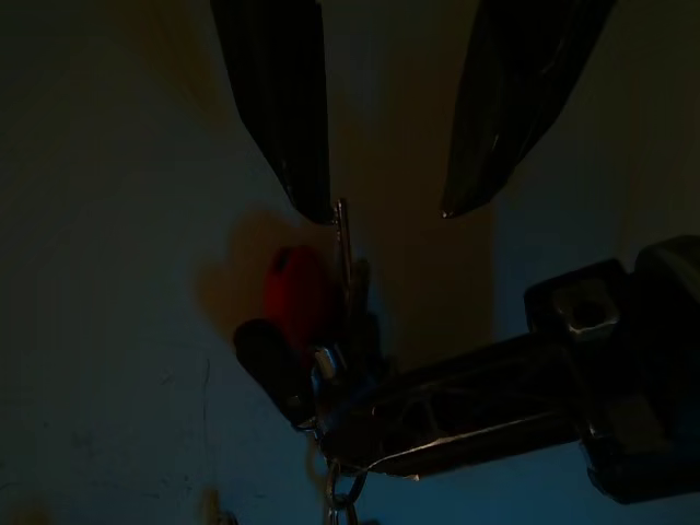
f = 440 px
<question>Give me the depth of point (x=461, y=131).</question>
<answer>roughly 9.6cm</answer>
<question>Find the depth of point (x=181, y=446).</question>
<answer>roughly 13.9cm</answer>
<question>Which of the two, point (x=276, y=468) or point (x=106, y=459), is further from the camera?</question>
<answer>point (x=276, y=468)</answer>
<question>I'd like to know the distance between point (x=237, y=394) and point (x=283, y=299).</question>
<answer>roughly 4.0cm</answer>
<question>What distance is point (x=237, y=394) from the camera at?</question>
<answer>roughly 14.7cm</answer>
